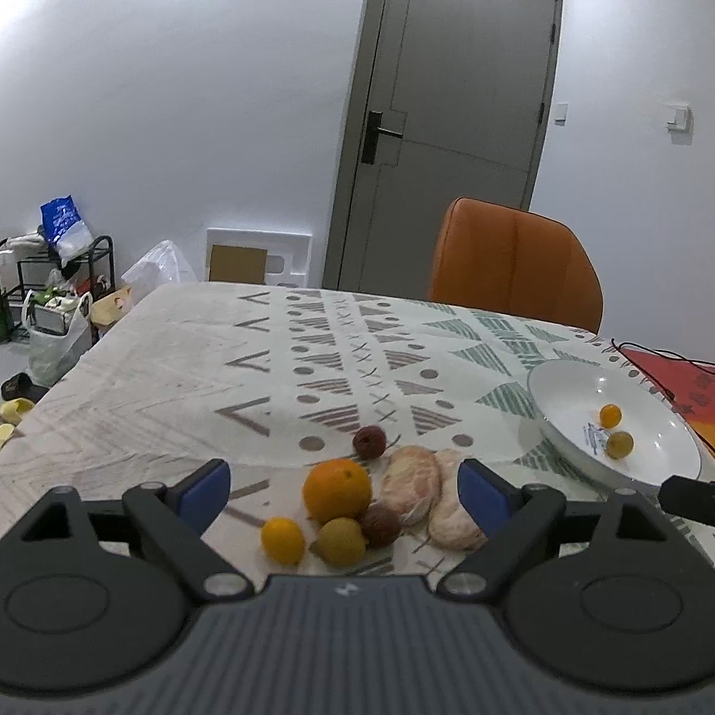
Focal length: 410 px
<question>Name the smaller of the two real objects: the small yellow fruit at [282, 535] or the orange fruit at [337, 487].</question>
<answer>the small yellow fruit</answer>
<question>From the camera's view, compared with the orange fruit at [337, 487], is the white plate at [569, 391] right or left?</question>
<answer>right</answer>
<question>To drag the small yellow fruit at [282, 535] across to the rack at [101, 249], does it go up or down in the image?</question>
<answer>up</answer>
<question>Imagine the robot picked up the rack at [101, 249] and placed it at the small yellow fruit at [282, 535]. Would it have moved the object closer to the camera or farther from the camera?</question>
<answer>closer</answer>
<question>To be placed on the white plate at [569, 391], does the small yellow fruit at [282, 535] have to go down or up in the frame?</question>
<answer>up</answer>
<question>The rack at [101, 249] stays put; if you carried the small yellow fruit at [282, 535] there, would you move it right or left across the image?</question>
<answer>left</answer>
